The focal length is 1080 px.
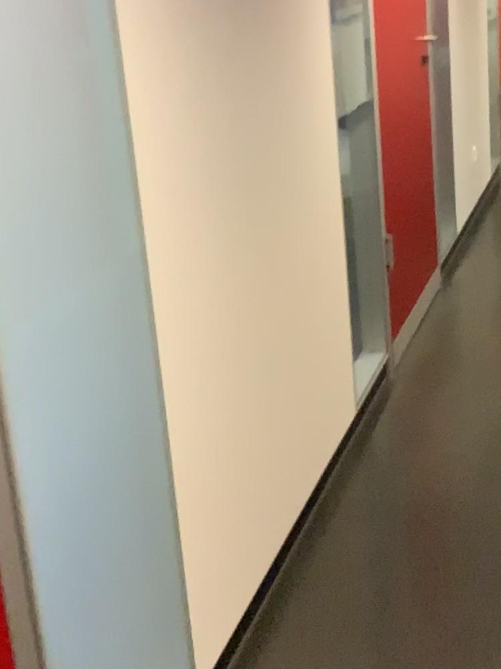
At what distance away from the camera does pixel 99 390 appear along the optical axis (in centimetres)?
173

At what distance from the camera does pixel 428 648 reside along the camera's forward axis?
90.1 inches

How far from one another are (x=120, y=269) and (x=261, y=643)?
3.27 ft

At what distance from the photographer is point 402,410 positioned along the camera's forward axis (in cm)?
341

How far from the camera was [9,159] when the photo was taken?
4.77 feet

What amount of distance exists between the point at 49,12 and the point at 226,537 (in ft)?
3.88

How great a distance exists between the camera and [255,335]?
2.41 meters

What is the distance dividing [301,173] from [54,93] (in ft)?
3.95

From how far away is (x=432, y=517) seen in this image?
2773 millimetres

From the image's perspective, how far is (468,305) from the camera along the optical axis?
4.32 m

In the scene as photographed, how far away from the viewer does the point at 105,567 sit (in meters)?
1.76

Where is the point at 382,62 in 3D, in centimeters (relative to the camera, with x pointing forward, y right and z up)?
(369, 46, 95)

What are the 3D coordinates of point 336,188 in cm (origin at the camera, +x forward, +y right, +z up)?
(310, 25, 42)

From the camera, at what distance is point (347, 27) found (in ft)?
11.0

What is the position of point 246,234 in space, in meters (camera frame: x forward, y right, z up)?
(2.32, -0.01, 0.22)
